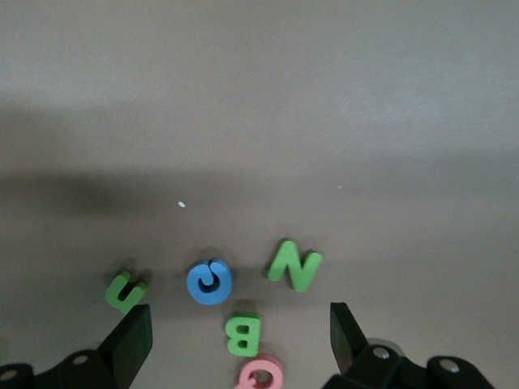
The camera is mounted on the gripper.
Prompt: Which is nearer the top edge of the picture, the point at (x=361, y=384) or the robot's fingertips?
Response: The robot's fingertips

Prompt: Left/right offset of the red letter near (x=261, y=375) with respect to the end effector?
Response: Right: 1.1 centimeters

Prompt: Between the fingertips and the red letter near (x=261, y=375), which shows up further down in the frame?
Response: The red letter near (x=261, y=375)

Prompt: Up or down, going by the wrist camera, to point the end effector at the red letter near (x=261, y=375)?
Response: Down

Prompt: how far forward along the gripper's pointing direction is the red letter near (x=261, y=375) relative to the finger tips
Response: Approximately 6.4 centimeters

